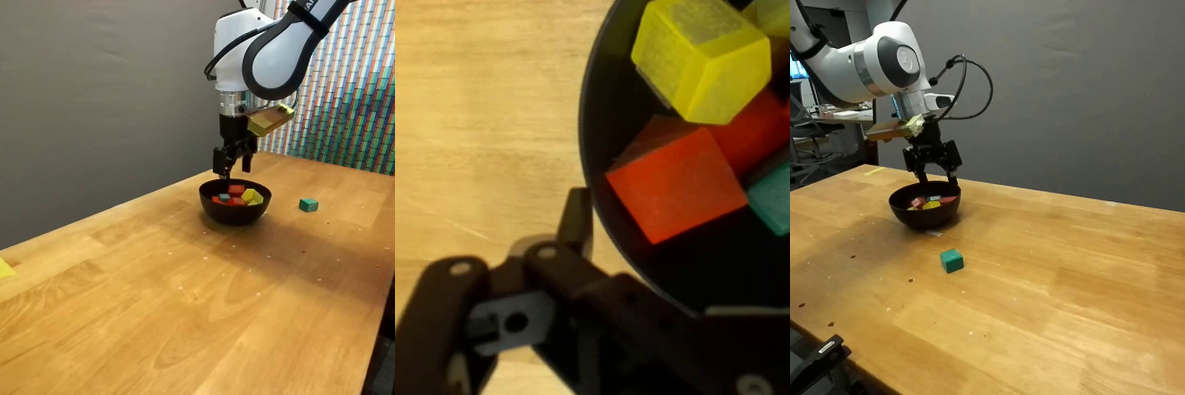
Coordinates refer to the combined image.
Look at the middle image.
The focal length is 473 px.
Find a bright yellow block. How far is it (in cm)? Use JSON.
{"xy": [702, 53], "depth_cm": 15.6}
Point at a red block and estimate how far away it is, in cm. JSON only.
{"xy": [679, 185], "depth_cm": 18.8}
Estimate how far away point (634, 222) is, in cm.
20.4
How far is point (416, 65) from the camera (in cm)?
24.3
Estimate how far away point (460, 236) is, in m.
0.281
